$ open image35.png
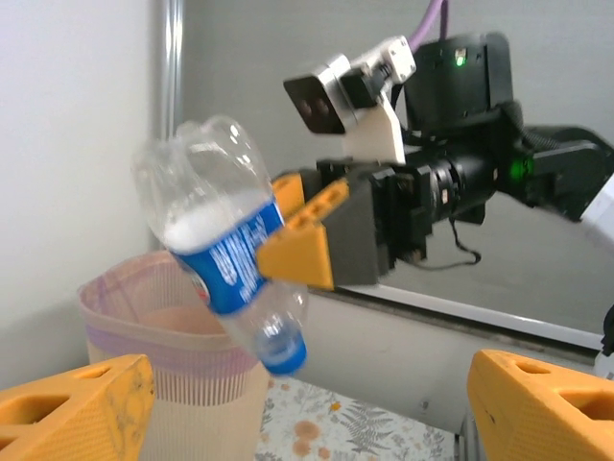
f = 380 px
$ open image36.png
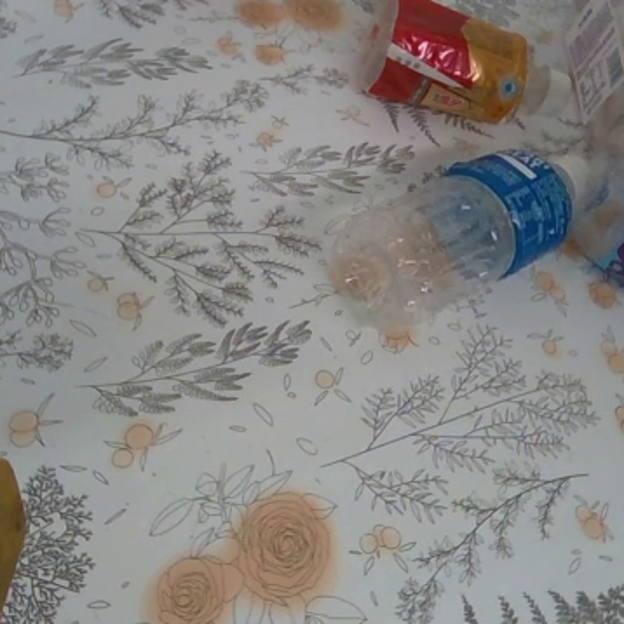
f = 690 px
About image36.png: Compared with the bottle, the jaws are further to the left in the image.
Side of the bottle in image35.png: left.
